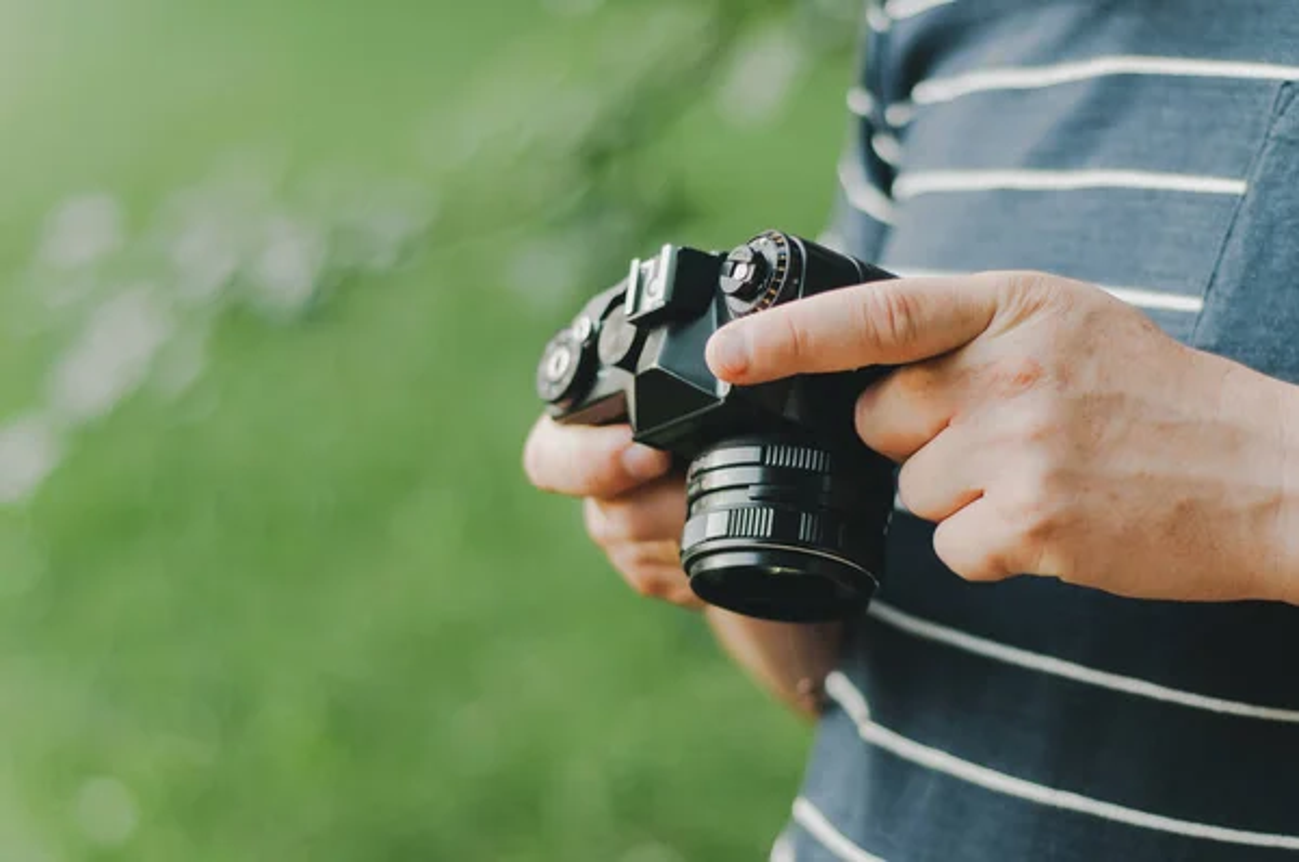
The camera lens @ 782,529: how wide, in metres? 0.061 metres.
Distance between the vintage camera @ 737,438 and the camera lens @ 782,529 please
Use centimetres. 3.5 centimetres.
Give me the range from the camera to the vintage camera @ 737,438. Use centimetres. 72.3 centimetres.
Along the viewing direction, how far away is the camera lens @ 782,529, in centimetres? 70.5 centimetres.
